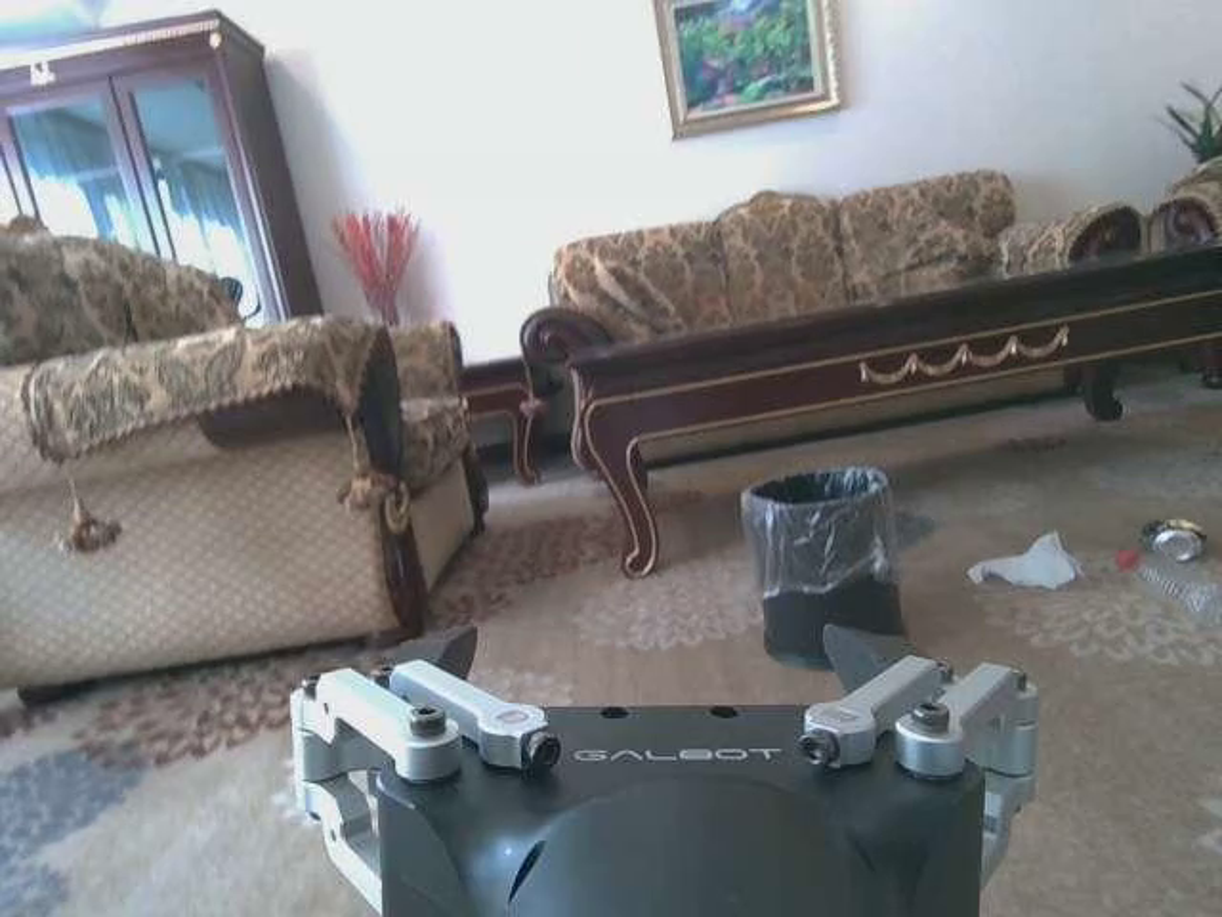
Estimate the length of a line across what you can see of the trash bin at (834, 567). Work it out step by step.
Physical span ≈ 20.2 cm
Edge pixels: (756, 579), (894, 559)
Apparent span = √((894 - 756)² + (579 - 559)²) = 139 px
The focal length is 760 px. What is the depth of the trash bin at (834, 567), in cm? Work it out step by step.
Distance from the camera = focal length · physical span / apparent span = 760 · 20.2 / 139 = 110.4 cm
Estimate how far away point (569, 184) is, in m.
3.546
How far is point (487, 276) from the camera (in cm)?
361.9
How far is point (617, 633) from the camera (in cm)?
141.9
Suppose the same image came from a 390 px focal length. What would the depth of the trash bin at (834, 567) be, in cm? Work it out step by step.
Distance from the camera = focal length · physical span / apparent span = 390 · 20.2 / 139 = 56.7 cm
